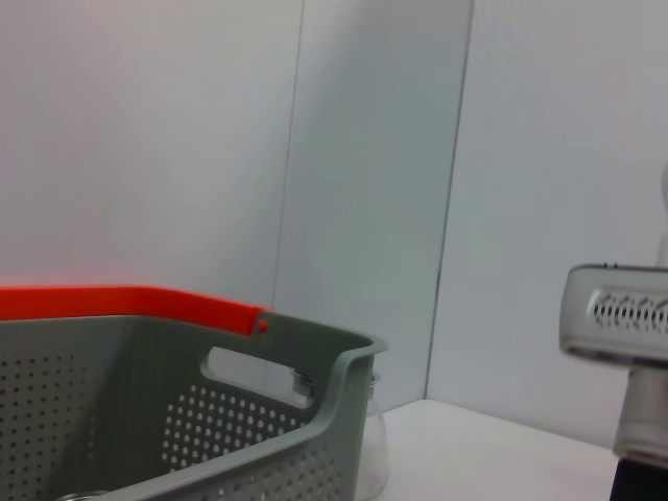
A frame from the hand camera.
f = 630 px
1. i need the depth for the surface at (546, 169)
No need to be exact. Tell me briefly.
901 mm.
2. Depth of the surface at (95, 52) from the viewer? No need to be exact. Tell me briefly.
About 479 mm.
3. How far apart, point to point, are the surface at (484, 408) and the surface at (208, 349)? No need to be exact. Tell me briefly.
Looks like 575 mm.
